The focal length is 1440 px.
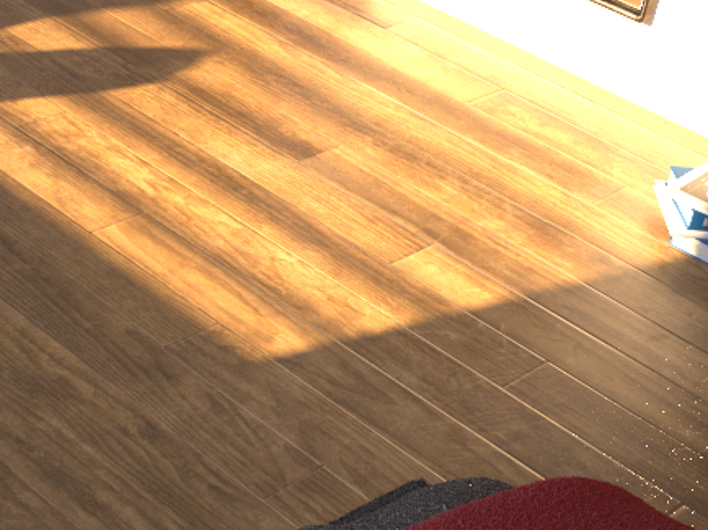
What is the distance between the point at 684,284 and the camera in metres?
2.47

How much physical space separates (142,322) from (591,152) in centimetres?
106

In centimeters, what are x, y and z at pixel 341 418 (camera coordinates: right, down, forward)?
(-2, 22, 204)

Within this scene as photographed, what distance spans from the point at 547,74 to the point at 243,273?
105 cm

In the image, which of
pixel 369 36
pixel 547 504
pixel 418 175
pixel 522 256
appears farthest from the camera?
pixel 369 36

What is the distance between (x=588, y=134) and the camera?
9.52 ft

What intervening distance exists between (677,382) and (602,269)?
0.31 meters

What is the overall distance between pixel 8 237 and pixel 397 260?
63 cm

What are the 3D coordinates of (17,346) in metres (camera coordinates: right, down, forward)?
(-0.49, 0.12, 2.08)

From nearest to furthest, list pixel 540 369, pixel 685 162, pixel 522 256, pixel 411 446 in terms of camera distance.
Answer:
pixel 411 446 → pixel 540 369 → pixel 522 256 → pixel 685 162

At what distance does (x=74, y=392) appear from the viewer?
2.01 metres

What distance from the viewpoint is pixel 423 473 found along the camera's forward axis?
77.2 inches

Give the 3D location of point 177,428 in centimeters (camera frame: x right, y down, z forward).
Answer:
(-24, 22, 197)

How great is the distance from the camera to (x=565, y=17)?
312 centimetres

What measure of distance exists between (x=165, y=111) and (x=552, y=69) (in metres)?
0.86

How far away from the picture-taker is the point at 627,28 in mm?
3027

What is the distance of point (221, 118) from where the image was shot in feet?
9.07

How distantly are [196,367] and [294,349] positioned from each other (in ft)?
0.52

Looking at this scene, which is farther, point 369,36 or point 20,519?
point 369,36

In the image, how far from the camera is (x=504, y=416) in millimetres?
2096

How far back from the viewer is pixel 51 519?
178cm

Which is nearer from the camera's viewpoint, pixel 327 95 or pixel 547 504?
pixel 547 504

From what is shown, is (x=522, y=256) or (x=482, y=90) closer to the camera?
(x=522, y=256)
